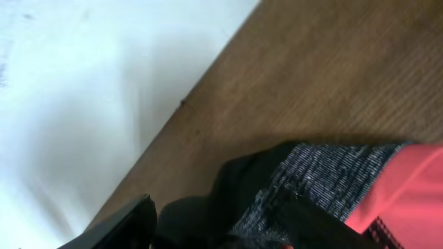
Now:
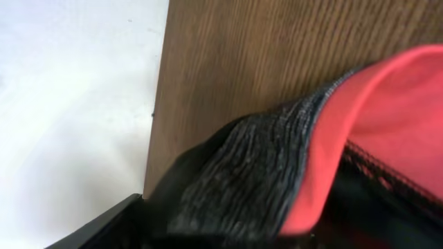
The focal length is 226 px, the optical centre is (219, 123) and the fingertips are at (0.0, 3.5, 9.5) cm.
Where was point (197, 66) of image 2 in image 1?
[252, 83]
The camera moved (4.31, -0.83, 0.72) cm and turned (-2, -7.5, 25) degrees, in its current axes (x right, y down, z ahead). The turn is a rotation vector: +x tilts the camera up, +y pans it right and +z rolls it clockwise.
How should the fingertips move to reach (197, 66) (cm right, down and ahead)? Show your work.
Match in image 1: (252, 83)
Lens distortion: small
Without the rotation = (252, 83) rotated by (2, 7.5, -25) degrees = (260, 57)
Disparity in x = 260 - 197 = 63 px
Pixels from centre = 260 - 219 = 41 px
Depth = (focal length * move right - pixels from centre * move ahead) / disparity = (226 * 4.31 - 41 * 0.72) / 63 = (974.06 - 29.52) / 63 = 944.54 / 63 = 15.0 cm
Right of the camera = (x - centre x) * depth / focal length = (197 - 219) * 15.0 / 226 = -1.5 cm
Down from the camera = (y - centre y) * depth / focal length = (66 - 123) * 15.0 / 226 = -3.8 cm
Offset = (right, down, depth) - fingertips = (-1.5, -3.8, 15.0) - (0.0, 3.5, 9.5) = (-1.5, -7.3, 5.5) cm
Between the fingers? no
